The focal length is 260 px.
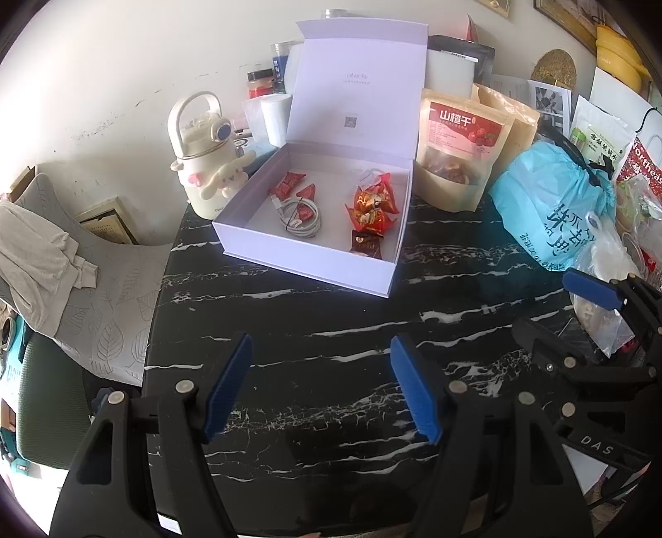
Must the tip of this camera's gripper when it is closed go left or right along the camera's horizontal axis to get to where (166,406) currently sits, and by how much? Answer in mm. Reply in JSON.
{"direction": "left", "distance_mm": 49}

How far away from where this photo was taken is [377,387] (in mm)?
214

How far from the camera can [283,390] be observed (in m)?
0.216

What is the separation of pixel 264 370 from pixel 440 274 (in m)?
0.227

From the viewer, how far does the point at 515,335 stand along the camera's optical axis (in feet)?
0.367

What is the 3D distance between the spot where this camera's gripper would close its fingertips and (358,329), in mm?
130

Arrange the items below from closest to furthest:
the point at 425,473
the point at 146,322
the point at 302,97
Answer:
the point at 425,473 → the point at 302,97 → the point at 146,322

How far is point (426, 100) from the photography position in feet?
0.885

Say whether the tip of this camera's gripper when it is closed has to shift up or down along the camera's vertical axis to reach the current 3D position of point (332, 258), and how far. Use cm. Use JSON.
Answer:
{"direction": "up", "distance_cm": 4.2}

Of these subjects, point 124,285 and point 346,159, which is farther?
point 124,285

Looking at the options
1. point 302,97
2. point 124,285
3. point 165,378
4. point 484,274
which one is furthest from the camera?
point 124,285

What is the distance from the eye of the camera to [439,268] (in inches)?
11.51

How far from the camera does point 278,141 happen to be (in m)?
0.438

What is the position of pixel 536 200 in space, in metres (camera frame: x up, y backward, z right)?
(0.086, -0.238, 0.280)

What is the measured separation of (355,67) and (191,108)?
42.3 centimetres

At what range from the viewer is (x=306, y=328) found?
25.5 cm

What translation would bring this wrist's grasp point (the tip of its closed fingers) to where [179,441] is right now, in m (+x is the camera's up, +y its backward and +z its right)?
(-0.012, 0.083, -0.038)

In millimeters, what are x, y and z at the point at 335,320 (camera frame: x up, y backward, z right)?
(-57, -259, 13)

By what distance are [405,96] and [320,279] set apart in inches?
12.09

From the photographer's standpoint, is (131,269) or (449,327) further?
(131,269)

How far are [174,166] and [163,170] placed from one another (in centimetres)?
44.8

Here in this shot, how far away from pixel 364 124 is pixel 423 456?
0.432 metres

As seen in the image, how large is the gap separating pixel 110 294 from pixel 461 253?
2.904 ft

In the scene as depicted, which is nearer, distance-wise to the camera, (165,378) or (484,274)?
(165,378)

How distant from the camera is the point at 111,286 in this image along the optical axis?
0.588 meters

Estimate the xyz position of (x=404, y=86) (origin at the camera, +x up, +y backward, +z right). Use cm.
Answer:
(28.0, -31.0, 12.6)

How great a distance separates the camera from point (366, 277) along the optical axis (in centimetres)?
25.7
